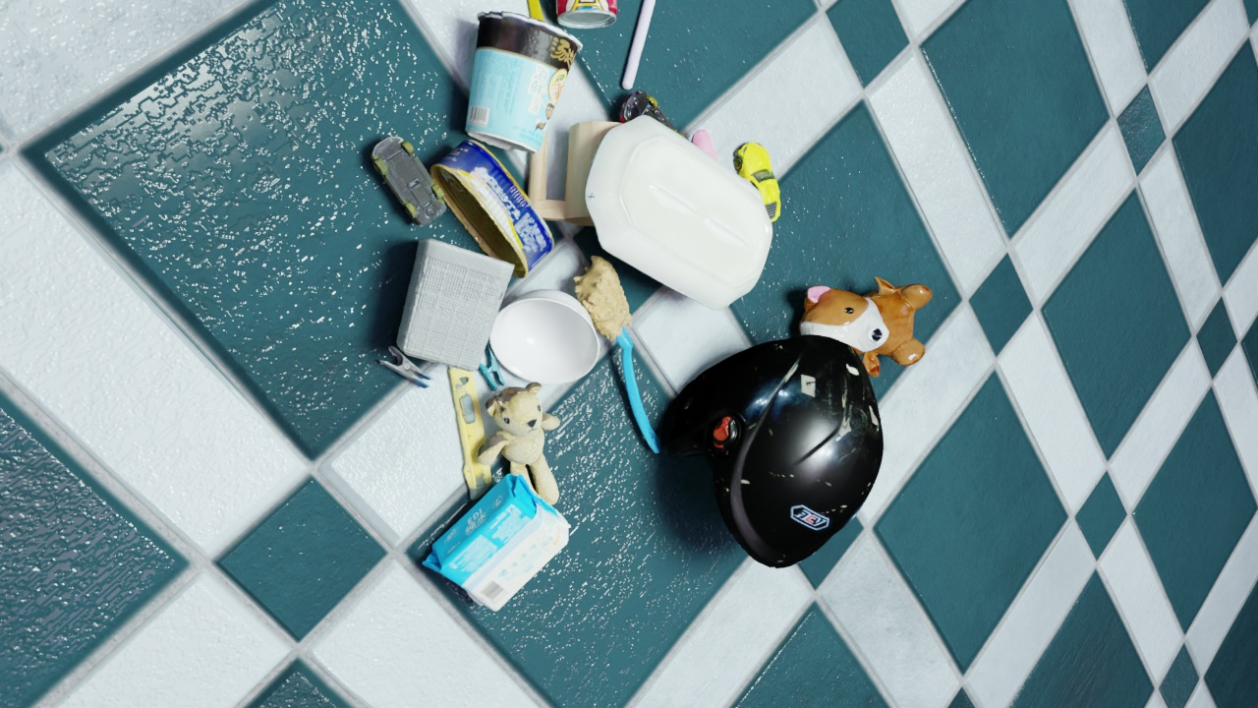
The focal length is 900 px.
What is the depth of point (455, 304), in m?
0.860
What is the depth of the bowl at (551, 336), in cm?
97.8
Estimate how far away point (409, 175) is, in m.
0.889
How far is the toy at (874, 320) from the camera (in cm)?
121.1
